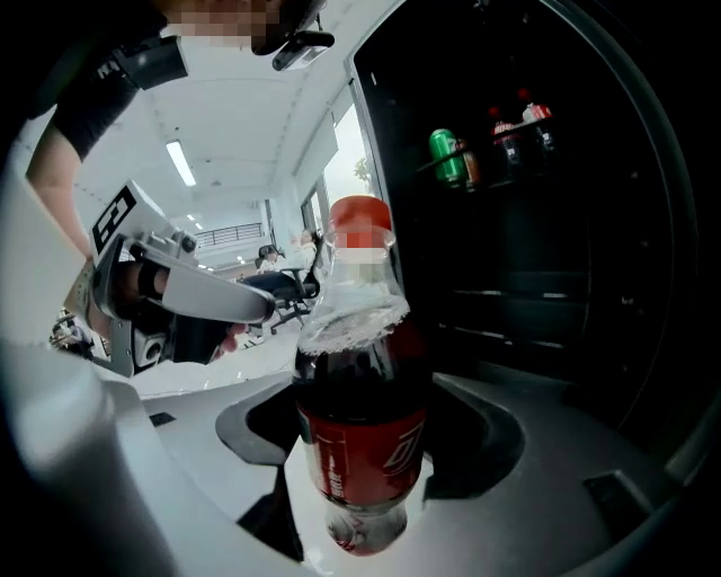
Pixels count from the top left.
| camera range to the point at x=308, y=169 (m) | 2.30 |
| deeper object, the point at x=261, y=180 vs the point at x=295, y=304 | point at x=261, y=180 |
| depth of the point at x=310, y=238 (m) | 1.82 |
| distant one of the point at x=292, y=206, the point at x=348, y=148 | point at x=292, y=206 |
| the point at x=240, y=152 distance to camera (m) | 2.07 |
